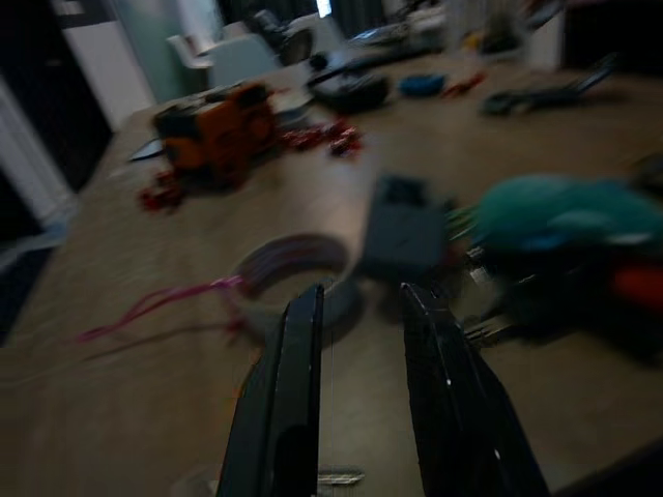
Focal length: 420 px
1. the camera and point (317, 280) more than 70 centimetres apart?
no
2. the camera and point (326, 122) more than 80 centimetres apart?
no
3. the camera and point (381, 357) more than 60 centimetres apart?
no
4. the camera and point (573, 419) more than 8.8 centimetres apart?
yes
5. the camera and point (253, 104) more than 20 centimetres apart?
yes
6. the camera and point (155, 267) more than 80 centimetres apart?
no
